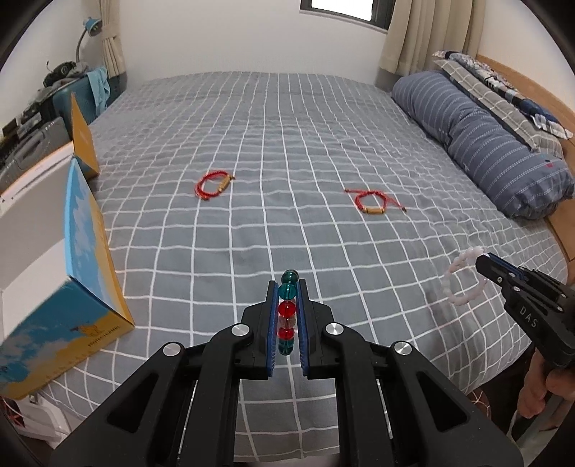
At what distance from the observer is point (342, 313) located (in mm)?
230

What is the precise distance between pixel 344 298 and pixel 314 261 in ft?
0.196

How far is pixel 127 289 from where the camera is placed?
0.706 ft

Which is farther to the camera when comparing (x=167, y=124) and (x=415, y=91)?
(x=415, y=91)

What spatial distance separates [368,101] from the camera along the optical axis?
2.750 feet

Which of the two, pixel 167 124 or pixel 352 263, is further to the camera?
pixel 167 124

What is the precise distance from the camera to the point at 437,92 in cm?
58.9

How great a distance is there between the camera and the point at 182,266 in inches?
9.74

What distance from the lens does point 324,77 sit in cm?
91.4

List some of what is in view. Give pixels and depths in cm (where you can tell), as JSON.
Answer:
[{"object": "cluttered bedside stand", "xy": [32, 121]}, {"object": "striped blue bolster", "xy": [482, 140]}, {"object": "grey checked bedspread", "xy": [287, 125], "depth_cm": 57.3}]

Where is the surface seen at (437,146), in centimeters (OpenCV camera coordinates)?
(59.4, -35.1, 66.9)

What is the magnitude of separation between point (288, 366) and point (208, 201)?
254mm

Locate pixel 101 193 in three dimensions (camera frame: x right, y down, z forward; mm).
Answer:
(-366, -84, 318)

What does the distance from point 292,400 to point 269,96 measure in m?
0.921

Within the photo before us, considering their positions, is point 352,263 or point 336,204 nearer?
point 352,263

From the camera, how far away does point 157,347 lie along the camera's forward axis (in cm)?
17.8

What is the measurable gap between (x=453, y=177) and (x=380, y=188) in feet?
1.102

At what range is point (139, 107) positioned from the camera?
68.0cm
